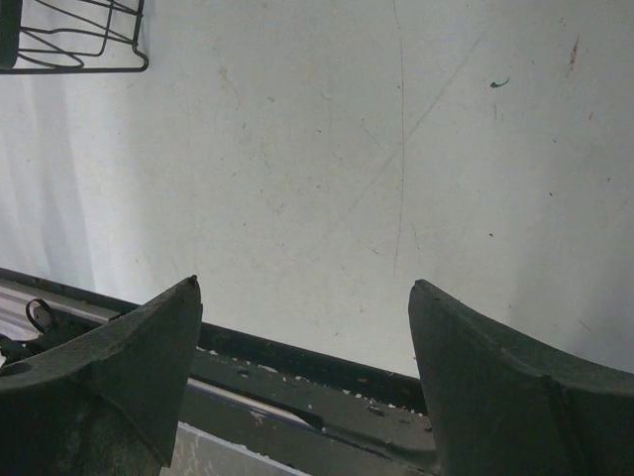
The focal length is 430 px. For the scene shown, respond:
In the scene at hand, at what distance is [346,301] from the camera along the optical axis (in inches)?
15.79

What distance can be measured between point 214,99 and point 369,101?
155mm

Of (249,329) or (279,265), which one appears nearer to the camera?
(279,265)

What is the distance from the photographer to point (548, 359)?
82 millimetres

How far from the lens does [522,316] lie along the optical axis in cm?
33.6

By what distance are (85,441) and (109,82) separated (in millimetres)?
479

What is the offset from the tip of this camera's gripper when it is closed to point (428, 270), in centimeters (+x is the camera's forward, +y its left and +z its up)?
(20.9, -9.7, -1.0)

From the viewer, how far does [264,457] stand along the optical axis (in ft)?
1.627

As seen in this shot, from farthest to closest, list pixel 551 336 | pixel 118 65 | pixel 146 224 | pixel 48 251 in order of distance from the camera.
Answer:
1. pixel 48 251
2. pixel 146 224
3. pixel 118 65
4. pixel 551 336

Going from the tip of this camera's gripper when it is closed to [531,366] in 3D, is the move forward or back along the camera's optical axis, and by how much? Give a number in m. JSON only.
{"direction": "back", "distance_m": 0.073}

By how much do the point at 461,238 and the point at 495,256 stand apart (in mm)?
29

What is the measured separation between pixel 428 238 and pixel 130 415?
296 millimetres

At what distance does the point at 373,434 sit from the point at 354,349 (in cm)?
9.1

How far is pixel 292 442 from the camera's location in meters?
0.469

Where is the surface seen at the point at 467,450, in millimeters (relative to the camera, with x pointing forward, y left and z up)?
(97, -34, -48)

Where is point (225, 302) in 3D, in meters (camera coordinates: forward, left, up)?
(0.467, 0.101, -0.071)

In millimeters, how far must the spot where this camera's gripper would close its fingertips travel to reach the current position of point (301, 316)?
285

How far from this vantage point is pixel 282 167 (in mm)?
394

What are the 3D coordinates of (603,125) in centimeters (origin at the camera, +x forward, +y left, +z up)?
(28.2, -18.9, 7.4)

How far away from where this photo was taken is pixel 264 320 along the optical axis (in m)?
0.450

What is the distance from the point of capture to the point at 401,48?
0.324 metres

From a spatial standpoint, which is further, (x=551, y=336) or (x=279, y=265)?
(x=279, y=265)

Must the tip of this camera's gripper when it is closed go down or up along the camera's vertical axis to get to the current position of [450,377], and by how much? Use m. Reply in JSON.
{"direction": "down", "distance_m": 0.018}

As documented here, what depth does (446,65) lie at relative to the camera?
314 mm

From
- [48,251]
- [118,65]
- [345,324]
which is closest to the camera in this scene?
[345,324]

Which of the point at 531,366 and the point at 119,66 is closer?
the point at 531,366

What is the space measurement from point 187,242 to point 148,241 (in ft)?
0.202
